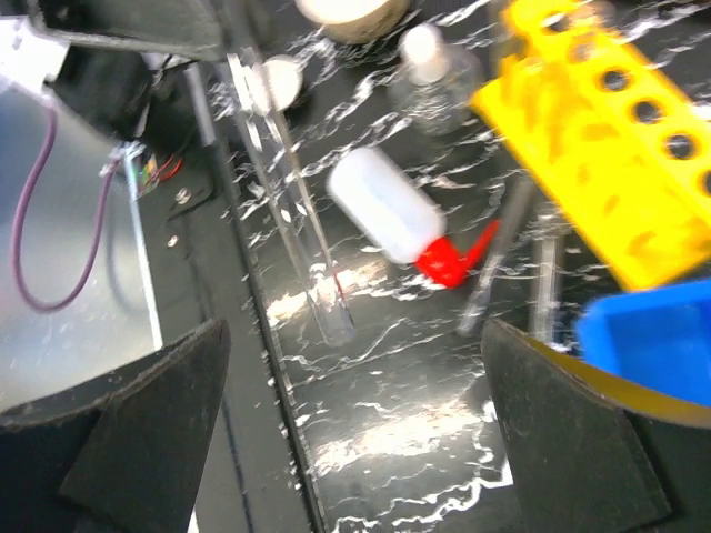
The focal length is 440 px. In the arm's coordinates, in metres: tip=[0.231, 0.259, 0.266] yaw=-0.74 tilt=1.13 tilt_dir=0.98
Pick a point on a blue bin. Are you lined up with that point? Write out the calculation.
Blue bin: at (646, 338)
Where the gripper would land if lowered vertically: (445, 358)
Offset right in the image ≈ 0.155 m
Offset up in the image ≈ 0.011 m
Image right, in the arm's axes = (cos(yaw), sin(yaw)) = (cos(-0.74), sin(-0.74)) = (0.738, -0.674)
Image up, in the arm's axes = (-sin(yaw), cos(yaw)) = (0.674, 0.738)
Move = offset right × image right + offset up × image up = 0.155 × (0.738, -0.674) + 0.011 × (0.674, 0.738) = (0.122, -0.096) m
Target = tip + move = (0.231, 0.259) + (0.122, -0.096) = (0.353, 0.163) m
Length of the move = √(0.122² + (-0.096)²) = 0.155 m
Lined up (within 0.02 m)? 0.155 ≥ 0.02, so no
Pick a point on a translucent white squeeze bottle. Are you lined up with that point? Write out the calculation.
Translucent white squeeze bottle: at (403, 222)
Where the gripper would land if lowered vertically: (445, 358)
Offset right in the image ≈ -0.023 m
Offset up in the image ≈ 0.109 m
Image right, in the arm's axes = (cos(yaw), sin(yaw)) = (cos(-0.74), sin(-0.74)) = (0.738, -0.674)
Image up, in the arm's axes = (-sin(yaw), cos(yaw)) = (0.674, 0.738)
Move = offset right × image right + offset up × image up = -0.023 × (0.738, -0.674) + 0.109 × (0.674, 0.738) = (0.056, 0.096) m
Target = tip + move = (0.231, 0.259) + (0.056, 0.096) = (0.287, 0.355) m
Length of the move = √(0.056² + 0.096²) = 0.111 m
Lined up (within 0.02 m)? 0.111 ≥ 0.02, so no
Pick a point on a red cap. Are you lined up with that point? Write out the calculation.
Red cap: at (440, 261)
Where the gripper would land if lowered vertically: (445, 358)
Offset right in the image ≈ 0.005 m
Offset up in the image ≈ 0.076 m
Image right, in the arm's axes = (cos(yaw), sin(yaw)) = (cos(-0.74), sin(-0.74)) = (0.738, -0.674)
Image up, in the arm's axes = (-sin(yaw), cos(yaw)) = (0.674, 0.738)
Move = offset right × image right + offset up × image up = 0.005 × (0.738, -0.674) + 0.076 × (0.674, 0.738) = (0.055, 0.053) m
Target = tip + move = (0.231, 0.259) + (0.055, 0.053) = (0.286, 0.312) m
Length of the move = √(0.055² + 0.053²) = 0.076 m
Lined up (within 0.02 m)? 0.076 ≥ 0.02, so no
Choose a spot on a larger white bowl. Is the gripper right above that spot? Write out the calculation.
Larger white bowl: at (349, 21)
Where the gripper would land if lowered vertically: (445, 358)
Offset right in the image ≈ -0.065 m
Offset up in the image ≈ 0.312 m
Image right, in the arm's axes = (cos(yaw), sin(yaw)) = (cos(-0.74), sin(-0.74)) = (0.738, -0.674)
Image up, in the arm's axes = (-sin(yaw), cos(yaw)) = (0.674, 0.738)
Move = offset right × image right + offset up × image up = -0.065 × (0.738, -0.674) + 0.312 × (0.674, 0.738) = (0.162, 0.274) m
Target = tip + move = (0.231, 0.259) + (0.162, 0.274) = (0.393, 0.533) m
Length of the move = √(0.162² + 0.274²) = 0.318 m
Lined up (within 0.02 m)? 0.318 ≥ 0.02, so no
